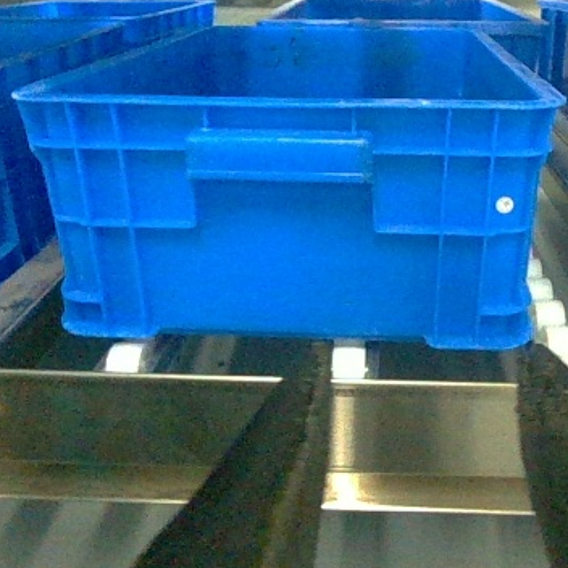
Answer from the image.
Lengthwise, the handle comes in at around four inches.
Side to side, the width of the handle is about one inch.
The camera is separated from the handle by fourteen inches.
